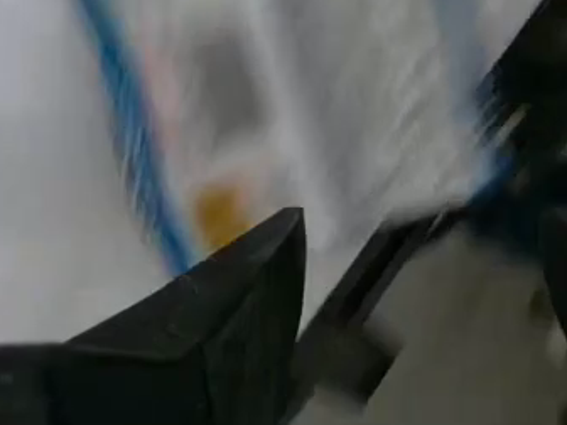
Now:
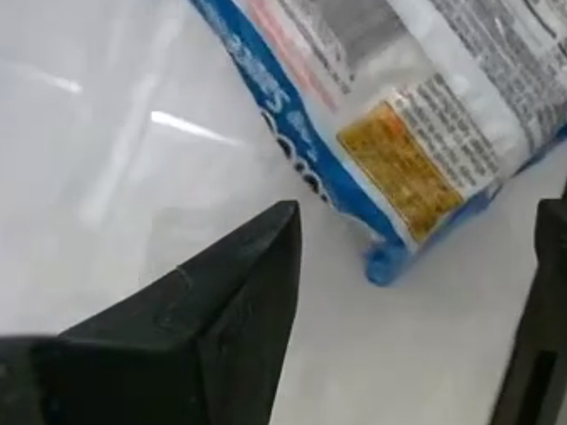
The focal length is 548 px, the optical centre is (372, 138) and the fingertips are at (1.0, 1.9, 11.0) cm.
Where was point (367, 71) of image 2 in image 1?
[228, 149]
